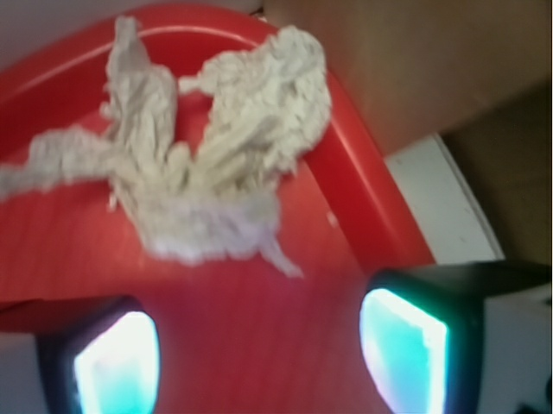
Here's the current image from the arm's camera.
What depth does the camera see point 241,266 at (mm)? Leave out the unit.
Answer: 97
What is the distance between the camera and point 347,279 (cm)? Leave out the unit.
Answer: 10.1
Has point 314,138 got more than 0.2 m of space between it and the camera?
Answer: No
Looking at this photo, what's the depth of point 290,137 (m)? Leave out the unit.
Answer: 0.083
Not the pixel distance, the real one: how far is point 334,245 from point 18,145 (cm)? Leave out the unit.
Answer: 11.7
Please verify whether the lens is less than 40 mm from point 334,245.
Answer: No
